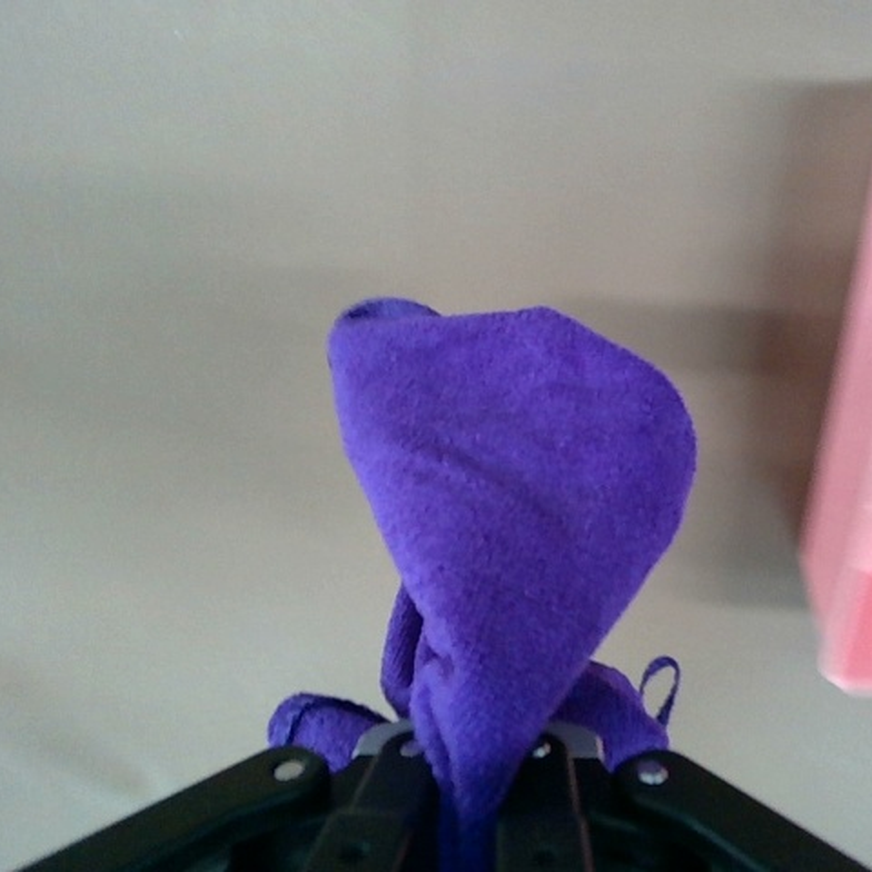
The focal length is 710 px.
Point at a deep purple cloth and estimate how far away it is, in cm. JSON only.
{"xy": [520, 449], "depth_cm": 14.7}
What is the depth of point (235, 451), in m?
0.472
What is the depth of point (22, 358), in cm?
45.3
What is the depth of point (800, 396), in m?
0.424
